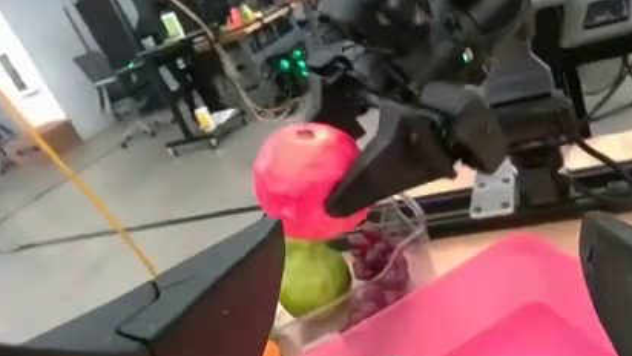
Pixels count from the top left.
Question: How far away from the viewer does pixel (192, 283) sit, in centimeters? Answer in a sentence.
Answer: The estimated depth of pixel (192, 283) from the camera is 8 centimeters.

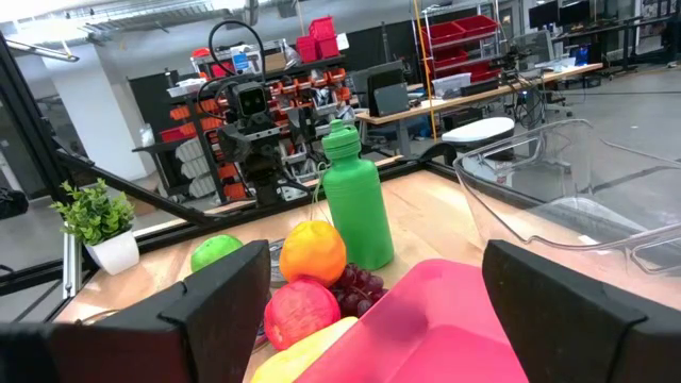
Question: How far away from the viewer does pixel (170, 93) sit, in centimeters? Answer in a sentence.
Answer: The estimated depth of pixel (170, 93) from the camera is 247 centimeters.

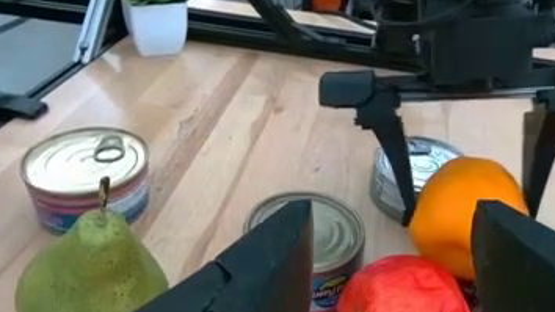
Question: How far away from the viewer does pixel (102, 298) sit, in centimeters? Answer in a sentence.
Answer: The estimated depth of pixel (102, 298) from the camera is 27 centimeters.

